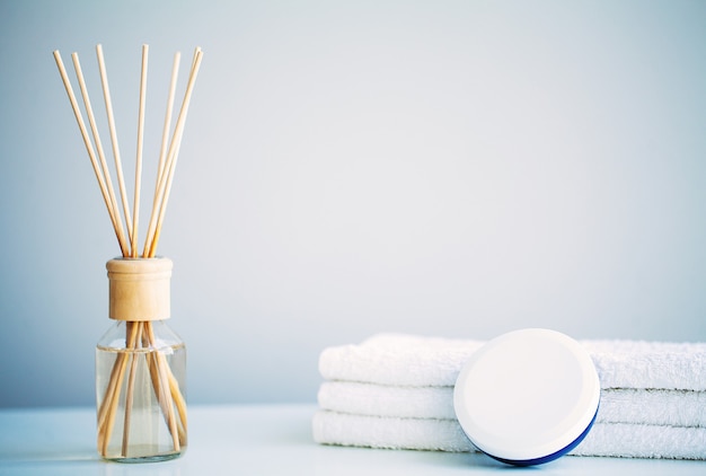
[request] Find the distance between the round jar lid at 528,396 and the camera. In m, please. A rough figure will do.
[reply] 0.78 m
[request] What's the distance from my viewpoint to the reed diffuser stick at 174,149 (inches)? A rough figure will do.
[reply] 32 in
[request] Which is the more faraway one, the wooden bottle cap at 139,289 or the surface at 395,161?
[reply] the surface at 395,161
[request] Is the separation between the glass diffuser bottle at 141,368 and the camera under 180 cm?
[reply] yes
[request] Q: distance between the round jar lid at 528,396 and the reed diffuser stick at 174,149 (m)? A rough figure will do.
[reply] 0.25 m
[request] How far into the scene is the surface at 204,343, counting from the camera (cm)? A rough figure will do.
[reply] 100 cm
